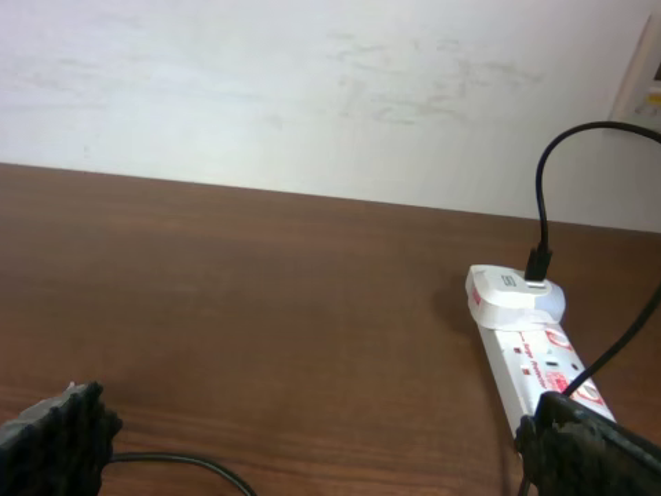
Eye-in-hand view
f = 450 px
Input: am i right that the surface at (x=391, y=55) is further from camera than the surface at (x=153, y=451)
[A] Yes
[B] No
Output: [A]
Input: Depth of the surface at (x=84, y=181) minus depth of the surface at (x=614, y=465)?
[A] 44.6 inches
[B] 4.6 inches
[C] 21.0 inches
[D] 9.9 inches
Output: [C]
Input: What distance separates the surface at (x=19, y=33) from the camera?
[A] 37.2 inches
[B] 21.5 inches
Output: [B]
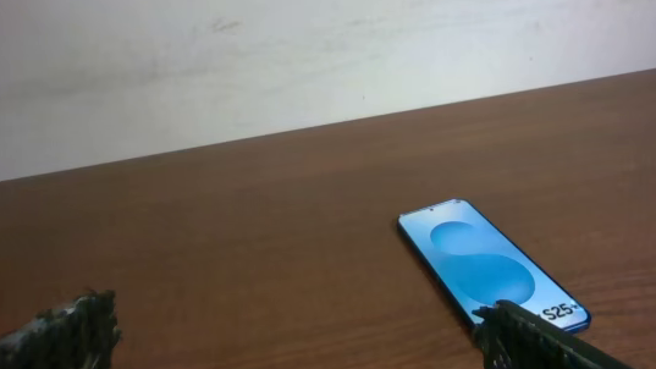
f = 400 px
Input: am i right that the surface at (x=365, y=36) is further from camera than the surface at (x=535, y=367)
[A] No
[B] Yes
Output: [B]
Input: What distance separates the surface at (x=467, y=209) from the camera?
[A] 22.5 inches
[B] 10.5 inches
[C] 15.3 inches
Output: [C]
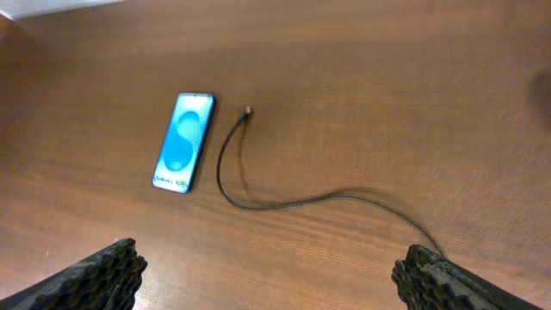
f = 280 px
Input: am i right that the surface at (x=102, y=265) is further from camera than the surface at (x=196, y=52)
[A] No
[B] Yes
Output: [A]
Input: What distance separates the surface at (x=263, y=82) from the camera?
[A] 5.1 inches
[B] 16.9 inches
[C] 9.3 inches
[D] 2.8 inches
Output: [B]
